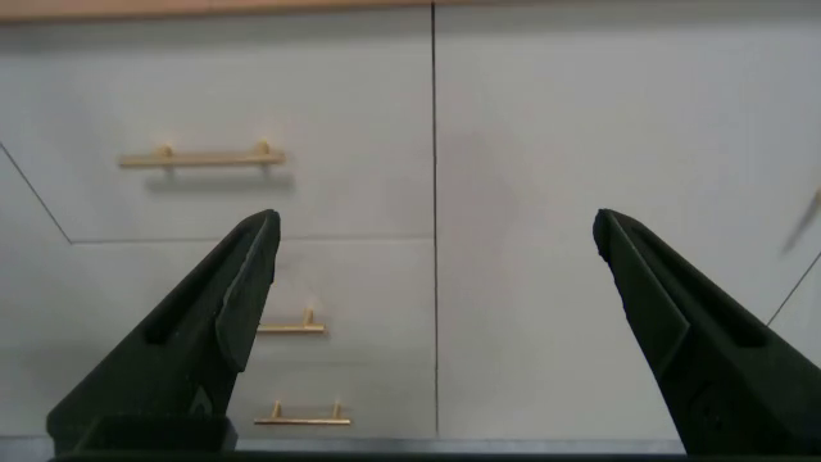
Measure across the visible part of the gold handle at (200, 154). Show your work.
Physical span ≈ 14.8 cm
Edge pixels: (120, 157), (282, 152)
Apparent span = √((282 − 120)² + (157 − 152)²) = 162 px
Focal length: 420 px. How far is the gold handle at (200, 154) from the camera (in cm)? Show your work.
Distance from the camera = focal length × physical span / apparent span = 420 × 14.8 / 162 = 38.4 cm
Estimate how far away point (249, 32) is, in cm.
31.1
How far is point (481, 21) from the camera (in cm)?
30.1
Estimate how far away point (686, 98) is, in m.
0.34
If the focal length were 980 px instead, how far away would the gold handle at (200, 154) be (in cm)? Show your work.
Distance from the camera = focal length × physical span / apparent span = 980 × 14.8 / 162 = 89.5 cm
